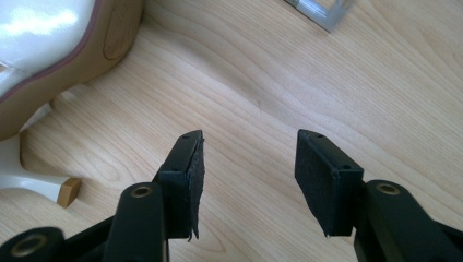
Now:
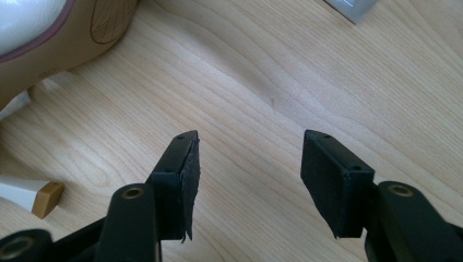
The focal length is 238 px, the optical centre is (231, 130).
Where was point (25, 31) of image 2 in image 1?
[54, 54]
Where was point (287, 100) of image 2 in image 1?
[272, 101]
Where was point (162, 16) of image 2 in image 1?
[161, 33]
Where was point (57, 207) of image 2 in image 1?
[76, 200]
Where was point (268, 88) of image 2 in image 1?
[254, 92]
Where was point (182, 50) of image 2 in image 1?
[179, 62]
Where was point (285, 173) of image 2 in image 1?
[272, 165]
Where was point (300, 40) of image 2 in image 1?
[282, 49]
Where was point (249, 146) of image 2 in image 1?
[239, 142]
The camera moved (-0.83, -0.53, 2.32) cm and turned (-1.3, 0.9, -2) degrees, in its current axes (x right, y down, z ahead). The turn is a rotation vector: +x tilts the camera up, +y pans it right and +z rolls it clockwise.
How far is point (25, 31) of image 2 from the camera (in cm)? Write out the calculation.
Match in image 1: (54, 54)
Lens distortion: small
With the camera's turn undone = (54, 54) rotated by (1.3, -0.9, 2) degrees = (50, 41)
Shift in x = 50 − 25 = 25 px
Pixels from centre = 50 − 231 = -181 px
Depth = (focal length × move right − pixels from centre × move ahead) / shift = (238 × (-0.83) − (-181) × 2.32) / 25 = (-197.54 − (-419.92)) / 25 = 222.38 / 25 = 8.9 cm
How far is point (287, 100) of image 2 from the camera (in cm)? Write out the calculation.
Match in image 1: (272, 101)
Lens distortion: small
With the camera's turn undone = (272, 101) rotated by (1.3, -0.9, 2) degrees = (269, 97)
Shift in x = 269 − 287 = -18 px
Pixels from centre = 269 − 231 = 38 px
Depth = (focal length × move right − pixels from centre × move ahead) / shift = (238 × (-0.83) − 38 × 2.32) / (-18) = (-197.54 − 88.16) / (-18) = -285.7 / (-18) = 15.9 cm
